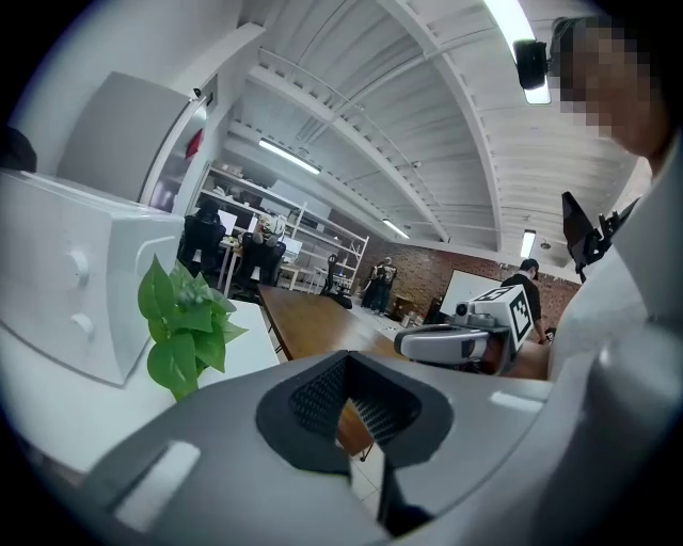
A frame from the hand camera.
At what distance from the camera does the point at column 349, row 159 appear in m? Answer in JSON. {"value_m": 2.66}
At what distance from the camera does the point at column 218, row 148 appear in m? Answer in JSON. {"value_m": 2.12}
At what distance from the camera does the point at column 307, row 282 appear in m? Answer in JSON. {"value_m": 4.76}
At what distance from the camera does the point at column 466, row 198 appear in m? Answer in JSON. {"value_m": 2.34}
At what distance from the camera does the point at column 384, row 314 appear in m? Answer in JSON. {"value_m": 4.83}
